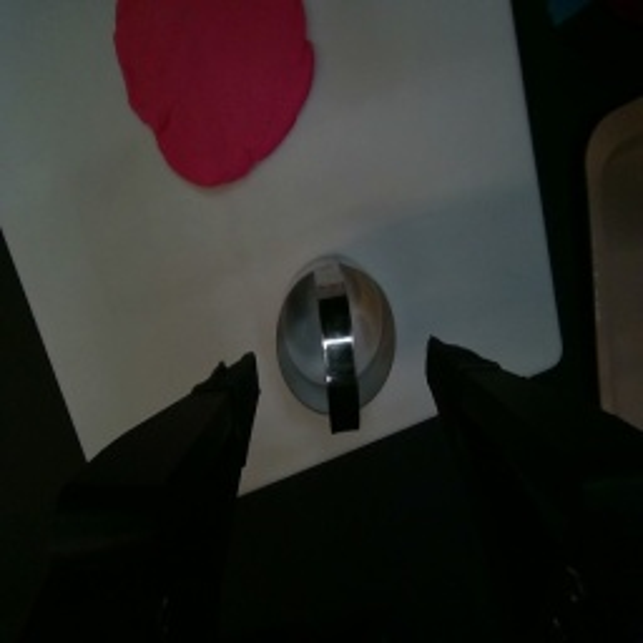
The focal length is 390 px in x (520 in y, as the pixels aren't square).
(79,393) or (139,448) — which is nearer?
(139,448)

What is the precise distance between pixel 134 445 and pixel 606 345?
25.4 centimetres

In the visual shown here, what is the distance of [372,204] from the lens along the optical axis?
0.213 metres

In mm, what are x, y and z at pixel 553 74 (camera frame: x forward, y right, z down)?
(207, 125, -99)

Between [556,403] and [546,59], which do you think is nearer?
[556,403]

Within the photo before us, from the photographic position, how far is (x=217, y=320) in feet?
0.721

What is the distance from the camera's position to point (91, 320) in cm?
21.7

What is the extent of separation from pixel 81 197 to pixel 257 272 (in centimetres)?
9.7

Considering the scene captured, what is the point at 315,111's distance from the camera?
0.205 metres

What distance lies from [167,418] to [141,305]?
0.447 feet

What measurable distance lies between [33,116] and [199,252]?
0.318 ft

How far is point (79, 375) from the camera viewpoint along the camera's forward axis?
221 millimetres

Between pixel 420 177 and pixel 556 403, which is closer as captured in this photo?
pixel 556 403

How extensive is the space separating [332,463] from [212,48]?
18.3 cm

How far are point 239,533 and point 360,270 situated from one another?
14.3cm

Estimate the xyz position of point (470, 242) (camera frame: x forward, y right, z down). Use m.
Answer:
(0.219, 0.085, -0.033)

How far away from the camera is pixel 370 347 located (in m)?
0.226

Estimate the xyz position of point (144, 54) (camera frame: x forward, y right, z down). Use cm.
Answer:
(19.8, -8.9, -10.2)

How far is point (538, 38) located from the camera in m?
0.204

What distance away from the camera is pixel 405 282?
0.725 ft

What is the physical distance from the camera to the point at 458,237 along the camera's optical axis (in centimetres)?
21.8
